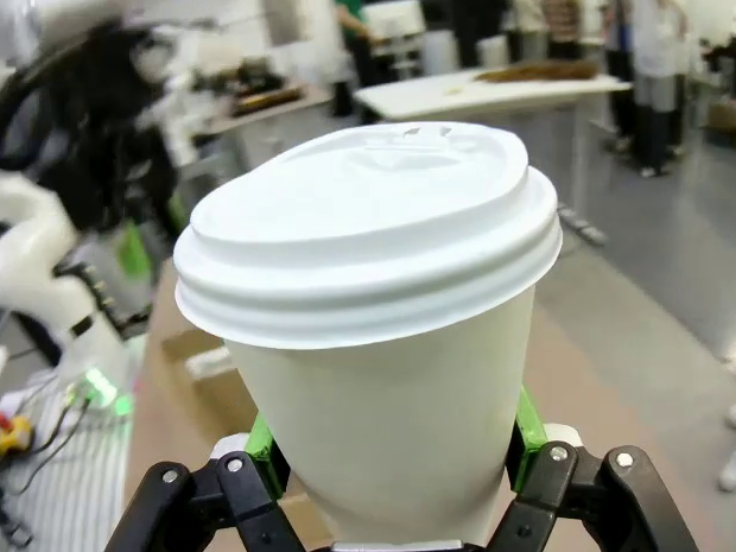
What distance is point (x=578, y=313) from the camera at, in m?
I'd estimate 1.757 m.
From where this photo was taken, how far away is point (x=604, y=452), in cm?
Approximately 37.2 cm.
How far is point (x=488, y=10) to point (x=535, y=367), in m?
That's roughly 4.475 m.
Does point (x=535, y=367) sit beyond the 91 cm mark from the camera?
No.
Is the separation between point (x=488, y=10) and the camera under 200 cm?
No.
